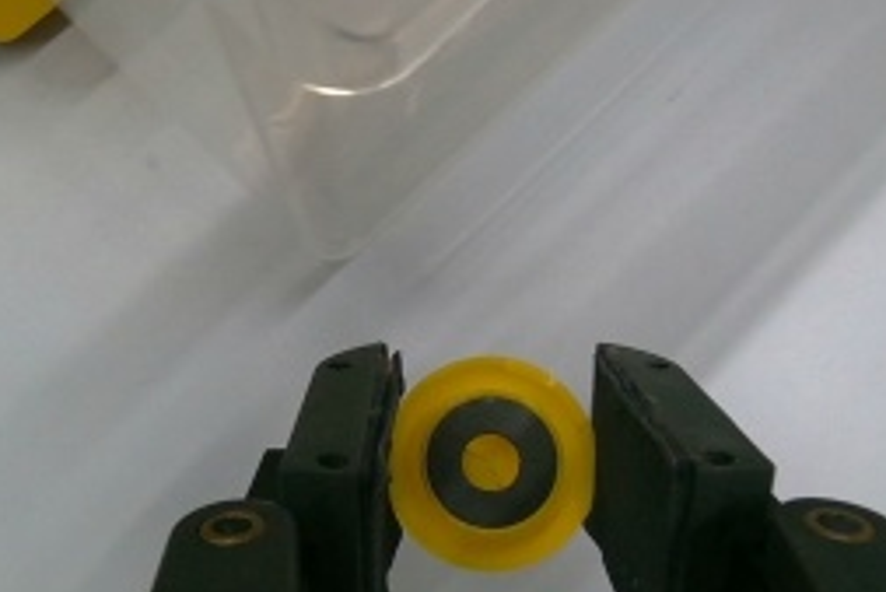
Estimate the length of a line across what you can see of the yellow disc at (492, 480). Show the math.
Physical span ≈ 2.6 cm
Edge pixels: (492, 359), (492, 569)
Span in the image = 569 - 359 = 210 px
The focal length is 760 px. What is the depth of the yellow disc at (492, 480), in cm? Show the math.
Depth = focal length · physical span / span in the image = 760 · 2.6 / 210 = 9.4 cm
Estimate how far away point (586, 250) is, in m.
0.15
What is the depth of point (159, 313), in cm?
15.1
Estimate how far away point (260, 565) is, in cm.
6.7
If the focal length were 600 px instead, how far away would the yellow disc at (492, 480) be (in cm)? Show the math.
Depth = focal length · physical span / span in the image = 600 · 2.6 / 210 = 7.4 cm
